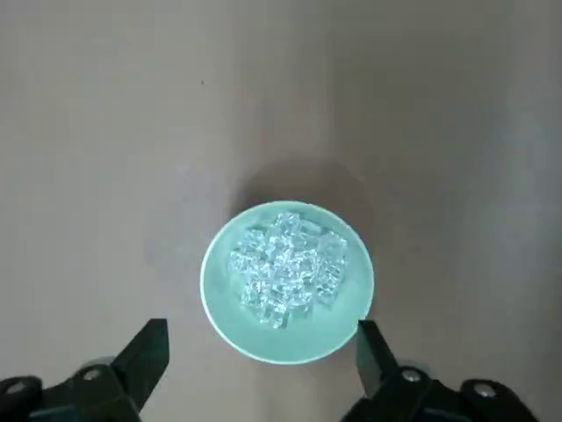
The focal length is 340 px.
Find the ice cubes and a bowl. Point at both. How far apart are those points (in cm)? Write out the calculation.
Ice cubes: at (287, 265), depth ≈ 29.2 cm
Bowl: at (206, 307), depth ≈ 26.8 cm
Offset across the image ≈ 7.1 cm
Depth offset = 29.2 − 26.8 = 2.4 cm
Total distance = √(offset across the image² + depth offset²) = √(7.1² + 2.4²) = 7.5 cm
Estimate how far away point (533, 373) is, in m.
0.328
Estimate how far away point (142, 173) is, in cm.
29.7
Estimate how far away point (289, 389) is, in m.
0.336
